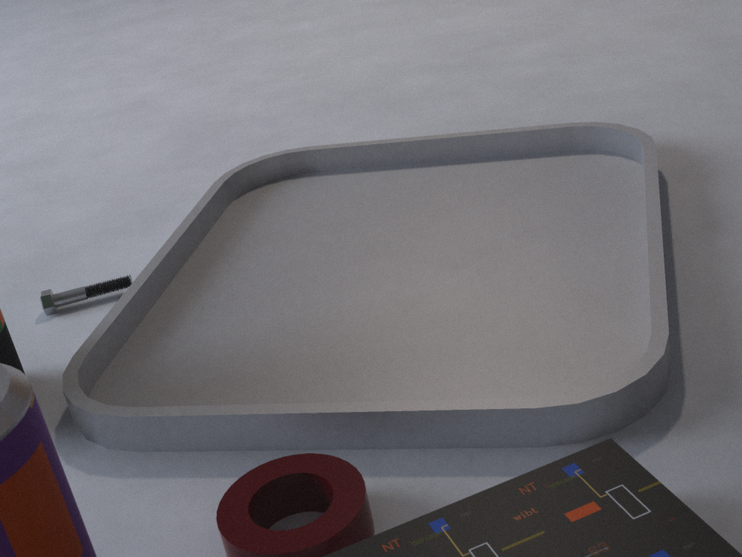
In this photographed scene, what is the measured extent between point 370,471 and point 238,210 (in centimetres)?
29.9

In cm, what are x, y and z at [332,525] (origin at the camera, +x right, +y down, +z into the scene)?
(-1.4, 8.7, 37.3)

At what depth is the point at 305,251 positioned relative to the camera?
0.614m

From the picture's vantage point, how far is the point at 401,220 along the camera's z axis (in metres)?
0.630

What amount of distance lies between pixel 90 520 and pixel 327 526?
0.378ft

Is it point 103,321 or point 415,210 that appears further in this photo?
point 415,210

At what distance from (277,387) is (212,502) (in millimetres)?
77

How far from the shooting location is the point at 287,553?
0.364m

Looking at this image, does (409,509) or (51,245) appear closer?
(409,509)

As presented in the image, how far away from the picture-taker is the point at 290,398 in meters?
0.479

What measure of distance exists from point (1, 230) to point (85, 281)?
13.5 centimetres

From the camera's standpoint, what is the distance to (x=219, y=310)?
567 millimetres

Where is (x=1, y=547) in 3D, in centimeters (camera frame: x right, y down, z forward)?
(-8.9, 6.5, 25.6)

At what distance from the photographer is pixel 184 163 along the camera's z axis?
795 mm

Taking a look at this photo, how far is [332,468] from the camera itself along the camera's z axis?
15.81 inches

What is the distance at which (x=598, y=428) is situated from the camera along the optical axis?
419 mm

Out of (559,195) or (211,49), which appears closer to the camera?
(559,195)
